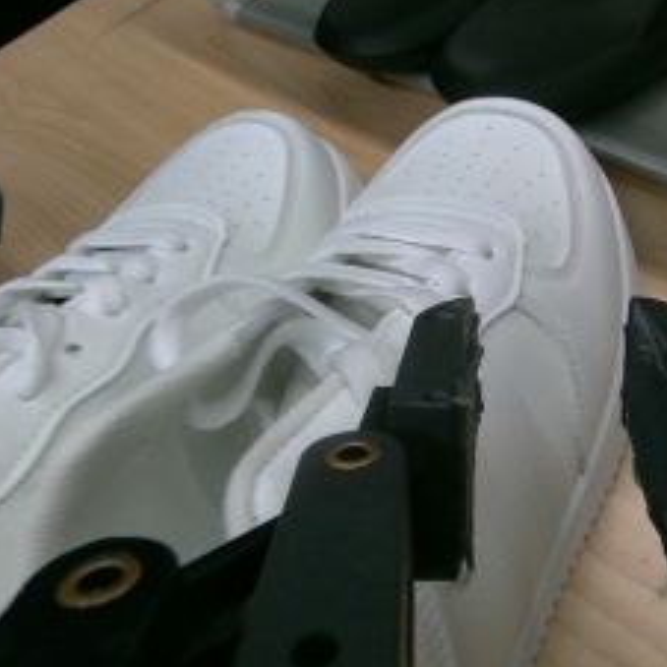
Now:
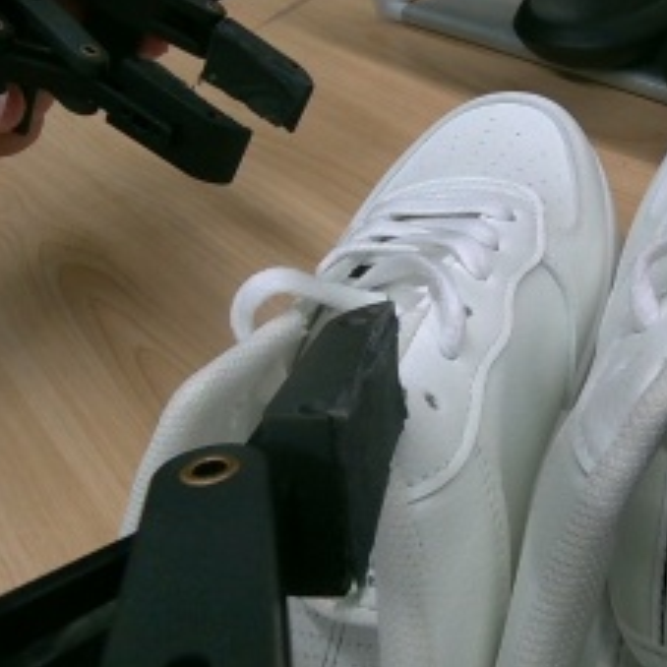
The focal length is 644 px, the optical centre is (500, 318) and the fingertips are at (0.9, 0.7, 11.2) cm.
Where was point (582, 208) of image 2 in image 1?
[285, 229]
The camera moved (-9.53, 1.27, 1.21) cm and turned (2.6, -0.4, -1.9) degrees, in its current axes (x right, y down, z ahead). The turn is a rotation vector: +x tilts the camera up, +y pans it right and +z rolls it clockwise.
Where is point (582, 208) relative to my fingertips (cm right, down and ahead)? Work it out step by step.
Match in image 1: (285, 229)
Lens distortion: small
Without the rotation = (285, 229) rotated by (-2.6, 0.4, 1.9) degrees = (294, 252)
Parallax in x = 294 - 582 = -288 px
Pixels from centre = 294 - 500 = -206 px
Depth = (focal length * move right - pixels from centre * move ahead) / parallax = (644 * (-9.53) - (-206) * 1.21) / (-288) = (-6137.32 - (-249.26)) / (-288) = -5888.06 / (-288) = 20.4 cm
Right of the camera = (x - centre x) * depth / focal length = (582 - 500) * 20.4 / 644 = 2.6 cm
Down from the camera = (y - centre y) * depth / focal length = (208 - 318) * 20.4 / 644 = -3.5 cm
Offset = (right, down, depth) - fingertips = (2.6, -3.5, 20.4) - (0.9, 0.7, 11.2) = (1.7, -4.2, 9.2) cm
Between the fingers? no
